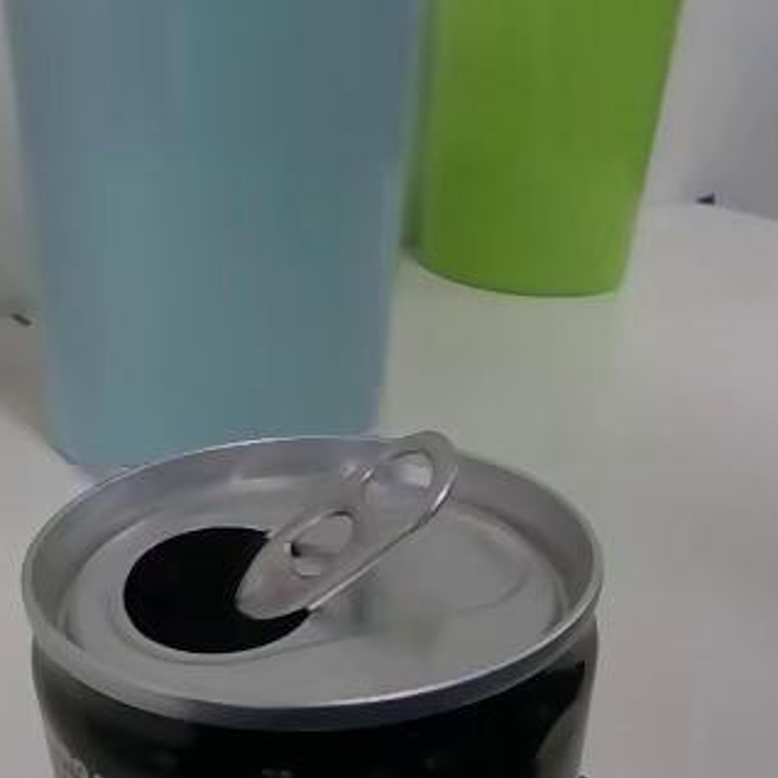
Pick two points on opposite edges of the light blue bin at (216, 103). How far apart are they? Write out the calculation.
Real size: about 14.1 cm
Edge pixels: (23, 151), (404, 151)
Apparent size = 404 - 23 = 381 px
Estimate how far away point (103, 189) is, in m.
0.333
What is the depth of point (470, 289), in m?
0.654
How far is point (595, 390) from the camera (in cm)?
51.0
